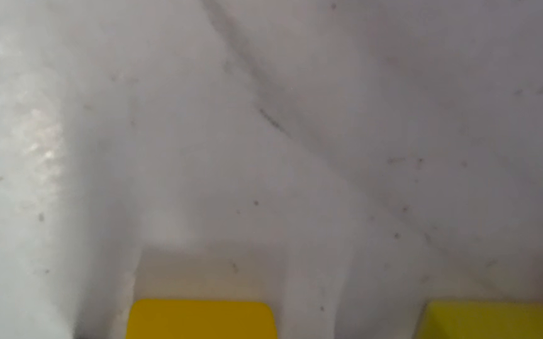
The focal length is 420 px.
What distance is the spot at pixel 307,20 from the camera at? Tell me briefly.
The depth of the spot at pixel 307,20 is 2.8 in.

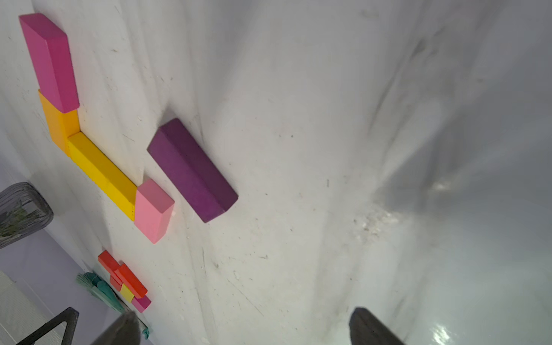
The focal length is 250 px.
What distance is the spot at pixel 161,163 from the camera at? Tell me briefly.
The depth of the spot at pixel 161,163 is 6.0 in.

